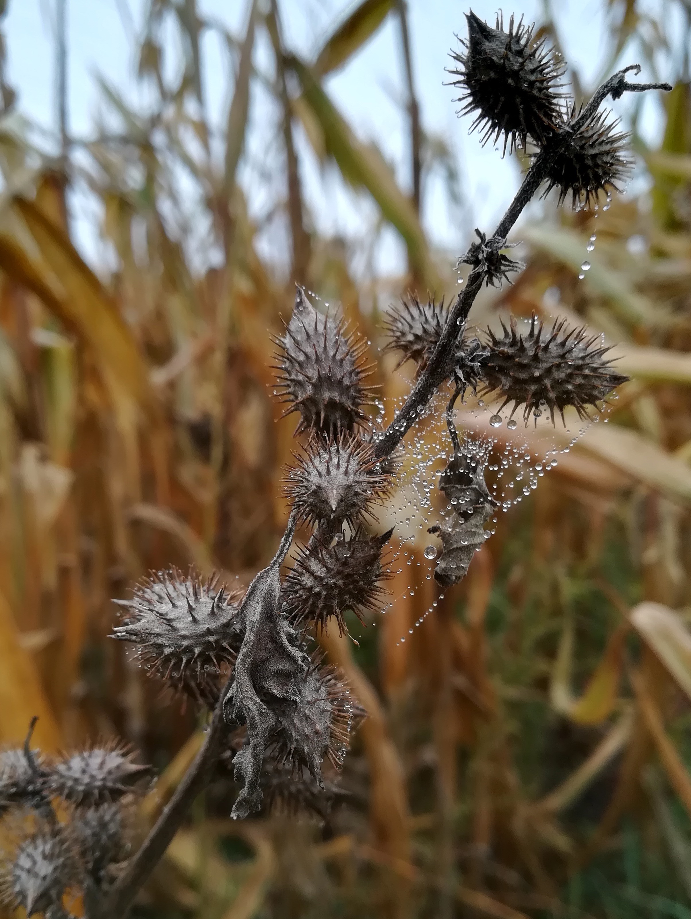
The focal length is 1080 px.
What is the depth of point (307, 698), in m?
0.160
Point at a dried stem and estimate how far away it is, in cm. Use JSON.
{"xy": [478, 277], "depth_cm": 16.1}
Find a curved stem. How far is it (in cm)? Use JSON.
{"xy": [450, 421], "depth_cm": 18.0}
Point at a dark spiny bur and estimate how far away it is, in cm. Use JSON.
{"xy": [549, 369], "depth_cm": 17.7}
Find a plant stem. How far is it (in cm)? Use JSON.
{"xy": [385, 444], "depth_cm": 17.3}
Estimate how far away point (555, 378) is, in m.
0.177
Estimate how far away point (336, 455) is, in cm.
16.5
